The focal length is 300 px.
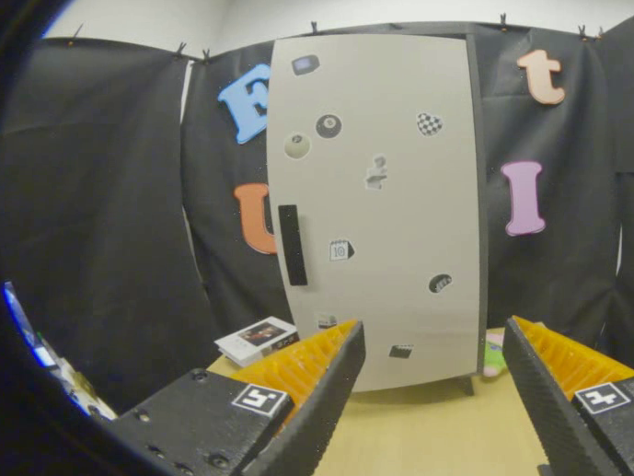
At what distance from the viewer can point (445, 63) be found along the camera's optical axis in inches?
16.86

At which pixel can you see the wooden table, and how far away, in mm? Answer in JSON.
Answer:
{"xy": [426, 435], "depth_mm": 511}

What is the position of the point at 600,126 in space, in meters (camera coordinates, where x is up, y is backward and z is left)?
(0.511, -0.707, -1.065)

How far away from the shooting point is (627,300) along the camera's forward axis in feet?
2.340

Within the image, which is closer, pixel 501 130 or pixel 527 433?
pixel 527 433

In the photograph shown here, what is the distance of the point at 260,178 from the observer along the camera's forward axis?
122.4cm

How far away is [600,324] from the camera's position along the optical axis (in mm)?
862

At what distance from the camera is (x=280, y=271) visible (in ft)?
4.041

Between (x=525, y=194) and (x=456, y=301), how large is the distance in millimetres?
697

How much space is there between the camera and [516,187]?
0.912 metres

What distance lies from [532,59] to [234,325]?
188.0cm

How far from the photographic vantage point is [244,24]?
4.081 feet

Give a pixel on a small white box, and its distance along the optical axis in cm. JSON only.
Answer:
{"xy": [256, 339], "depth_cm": 90.5}

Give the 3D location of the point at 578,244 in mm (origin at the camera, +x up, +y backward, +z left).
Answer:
(-52, -861, -1009)

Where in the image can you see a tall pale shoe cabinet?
(378,204)

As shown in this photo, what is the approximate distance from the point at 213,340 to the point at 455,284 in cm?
123.8

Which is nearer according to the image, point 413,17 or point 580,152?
point 580,152

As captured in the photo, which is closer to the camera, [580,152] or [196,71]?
[580,152]

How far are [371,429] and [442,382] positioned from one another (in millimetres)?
272

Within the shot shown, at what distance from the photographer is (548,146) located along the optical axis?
0.830m

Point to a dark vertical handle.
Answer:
(292, 244)
